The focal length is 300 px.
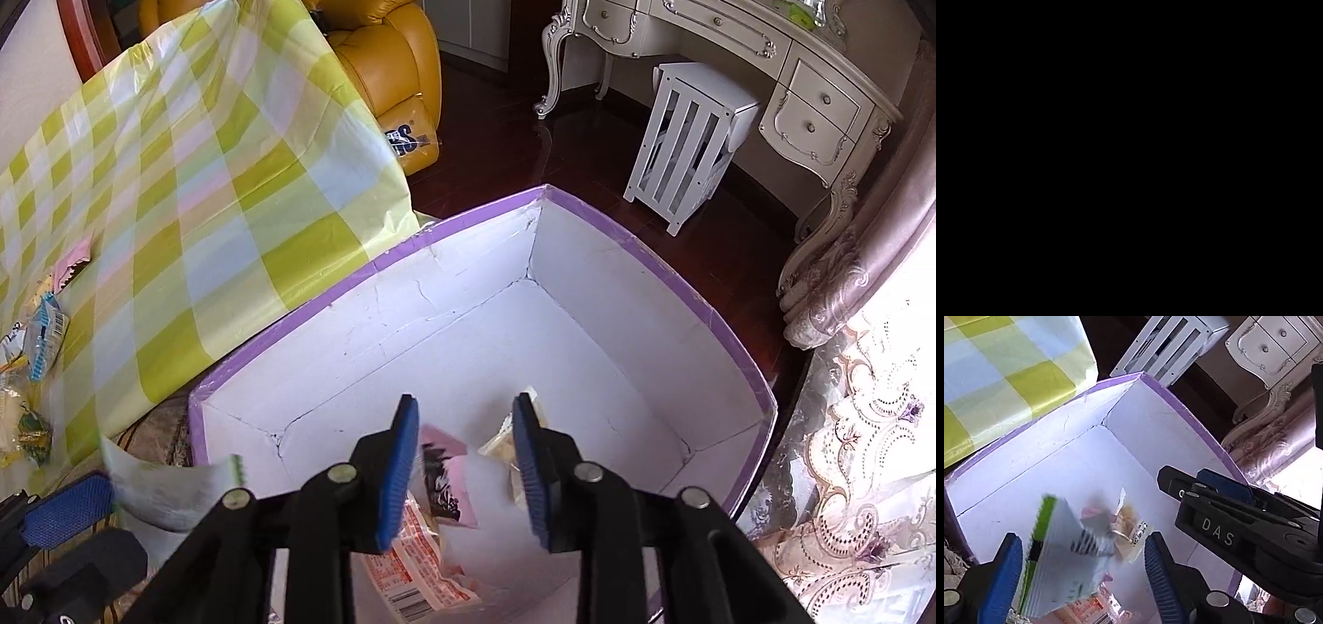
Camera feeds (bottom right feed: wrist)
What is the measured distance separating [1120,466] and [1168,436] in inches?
3.15

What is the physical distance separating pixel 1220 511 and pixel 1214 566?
0.835ft

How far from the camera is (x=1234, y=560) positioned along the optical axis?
0.125 metres

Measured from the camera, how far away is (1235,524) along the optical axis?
12.7 centimetres

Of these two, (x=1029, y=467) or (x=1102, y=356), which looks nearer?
(x=1029, y=467)

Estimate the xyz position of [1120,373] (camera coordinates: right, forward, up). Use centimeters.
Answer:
(-4.8, 127.9, 41.7)

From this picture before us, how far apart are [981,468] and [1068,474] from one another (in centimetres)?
15.7

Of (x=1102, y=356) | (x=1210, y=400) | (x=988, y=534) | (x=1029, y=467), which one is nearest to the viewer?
(x=988, y=534)

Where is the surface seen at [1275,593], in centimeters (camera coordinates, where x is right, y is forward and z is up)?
(6.0, 10.9, -5.0)

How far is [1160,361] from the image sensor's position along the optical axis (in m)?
1.174

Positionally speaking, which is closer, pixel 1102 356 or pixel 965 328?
pixel 965 328

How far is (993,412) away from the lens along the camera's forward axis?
198mm

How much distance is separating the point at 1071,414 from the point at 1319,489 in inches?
46.36

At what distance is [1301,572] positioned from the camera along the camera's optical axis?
10.2 centimetres

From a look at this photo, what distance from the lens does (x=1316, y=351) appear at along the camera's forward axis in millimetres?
1009

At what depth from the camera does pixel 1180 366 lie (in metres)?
1.146

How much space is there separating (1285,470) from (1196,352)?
60.1 centimetres

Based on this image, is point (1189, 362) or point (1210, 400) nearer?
point (1189, 362)

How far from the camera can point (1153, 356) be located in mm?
1177

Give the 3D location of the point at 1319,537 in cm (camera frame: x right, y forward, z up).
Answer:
(8.1, 11.1, -2.8)

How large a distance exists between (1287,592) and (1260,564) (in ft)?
0.057

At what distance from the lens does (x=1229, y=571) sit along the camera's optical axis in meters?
0.320

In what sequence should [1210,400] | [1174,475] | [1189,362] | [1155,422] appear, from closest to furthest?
[1174,475]
[1155,422]
[1189,362]
[1210,400]
